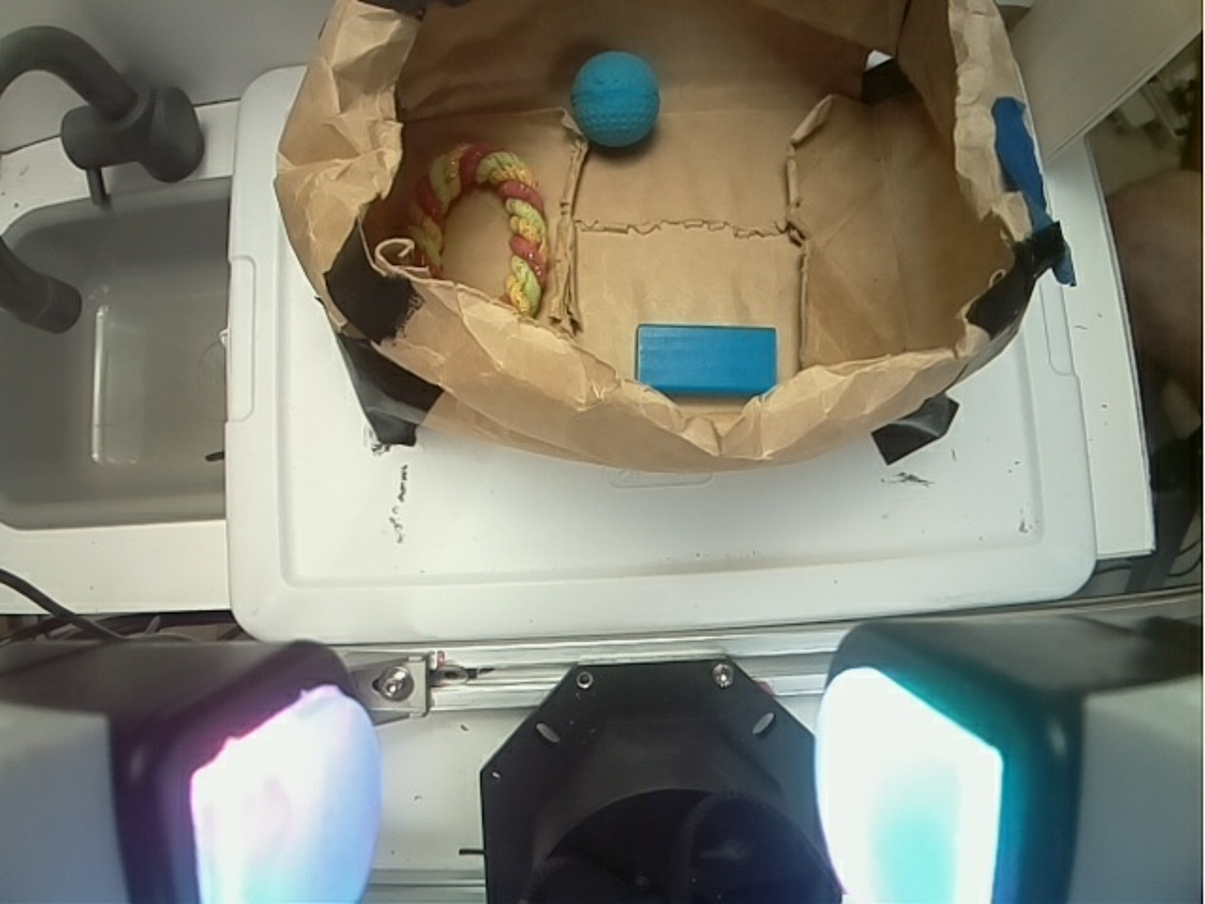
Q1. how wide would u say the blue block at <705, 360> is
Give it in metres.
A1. 0.032 meters

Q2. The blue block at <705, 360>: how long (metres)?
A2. 0.063 meters

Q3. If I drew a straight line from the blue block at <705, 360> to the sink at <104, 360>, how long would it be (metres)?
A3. 0.337 meters

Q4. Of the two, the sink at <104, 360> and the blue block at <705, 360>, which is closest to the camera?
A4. the blue block

